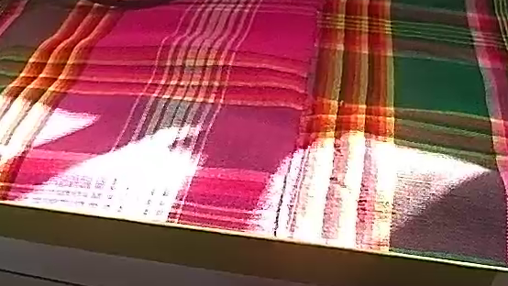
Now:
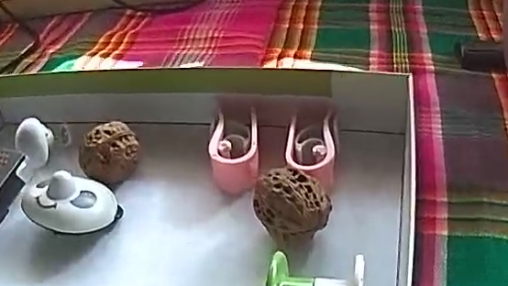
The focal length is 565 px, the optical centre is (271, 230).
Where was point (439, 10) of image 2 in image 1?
out of view
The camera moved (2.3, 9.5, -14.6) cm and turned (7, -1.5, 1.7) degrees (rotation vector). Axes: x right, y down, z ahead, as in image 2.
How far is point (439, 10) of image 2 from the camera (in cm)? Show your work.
Same point in image 1: out of view, so can't triangulate
Depth ≈ 38.3 cm
